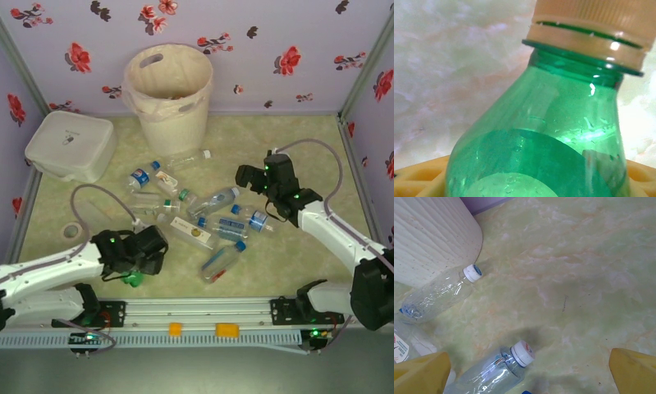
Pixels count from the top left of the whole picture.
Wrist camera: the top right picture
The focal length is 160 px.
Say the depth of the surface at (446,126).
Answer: 15.4 centimeters
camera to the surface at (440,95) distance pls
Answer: 15.0 centimeters
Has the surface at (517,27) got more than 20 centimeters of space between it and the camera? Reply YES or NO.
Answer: NO
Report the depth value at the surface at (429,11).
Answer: 14.2 centimeters
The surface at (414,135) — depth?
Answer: 15.5 centimeters
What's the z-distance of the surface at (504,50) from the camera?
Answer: 14.6 centimeters
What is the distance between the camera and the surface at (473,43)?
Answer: 14.5 centimeters
